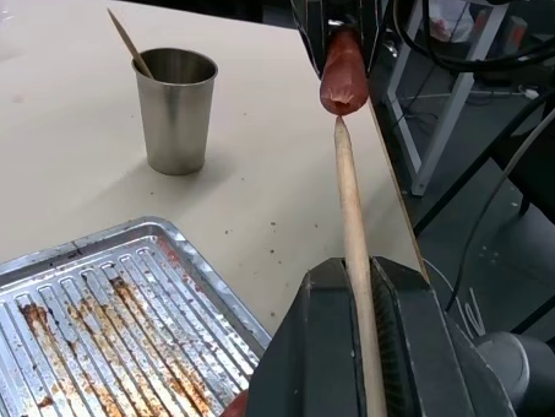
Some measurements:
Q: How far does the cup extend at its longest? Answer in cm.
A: 10.2 centimeters
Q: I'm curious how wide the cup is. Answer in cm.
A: 5.1 centimeters
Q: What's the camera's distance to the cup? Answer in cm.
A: 36.3 centimeters
